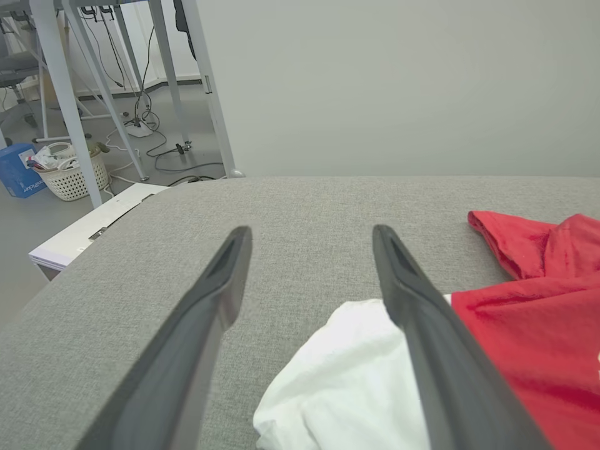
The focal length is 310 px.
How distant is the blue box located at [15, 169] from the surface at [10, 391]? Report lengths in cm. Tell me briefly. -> My estimate is 145.5 cm.
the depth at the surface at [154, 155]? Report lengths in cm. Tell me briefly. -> About 153.5 cm.
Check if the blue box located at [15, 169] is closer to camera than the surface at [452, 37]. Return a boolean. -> false
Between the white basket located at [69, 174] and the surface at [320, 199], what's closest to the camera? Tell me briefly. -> Should be the surface at [320, 199].
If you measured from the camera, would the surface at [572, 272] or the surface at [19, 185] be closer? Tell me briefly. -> the surface at [572, 272]
